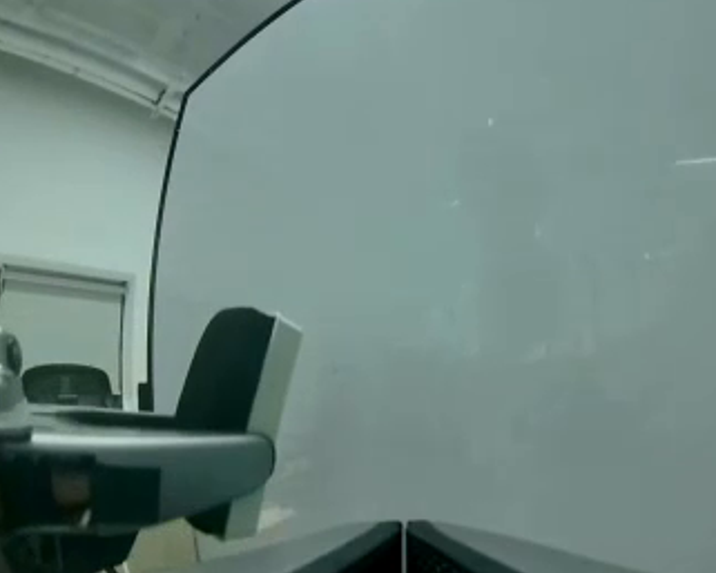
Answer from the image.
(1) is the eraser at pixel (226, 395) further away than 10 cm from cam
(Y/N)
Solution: Y.
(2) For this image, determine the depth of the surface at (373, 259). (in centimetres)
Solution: 26.7 cm.
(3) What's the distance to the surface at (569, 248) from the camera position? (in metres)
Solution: 0.182 m.
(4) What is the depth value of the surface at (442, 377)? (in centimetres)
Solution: 21.2 cm.
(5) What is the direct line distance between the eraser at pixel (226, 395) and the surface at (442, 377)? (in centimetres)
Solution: 13.4 cm.
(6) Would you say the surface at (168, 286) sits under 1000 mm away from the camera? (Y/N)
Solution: Y.
